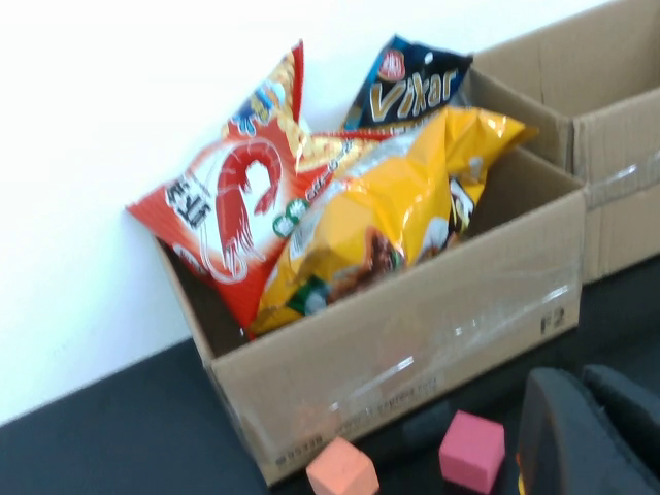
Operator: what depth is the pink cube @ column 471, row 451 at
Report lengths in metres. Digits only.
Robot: 0.441
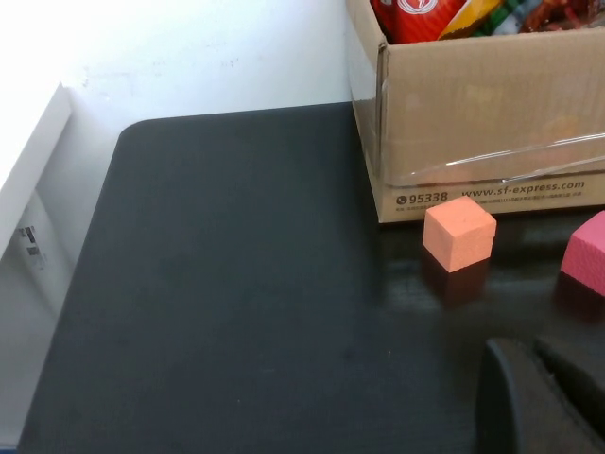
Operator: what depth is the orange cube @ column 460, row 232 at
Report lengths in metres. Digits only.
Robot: 0.397
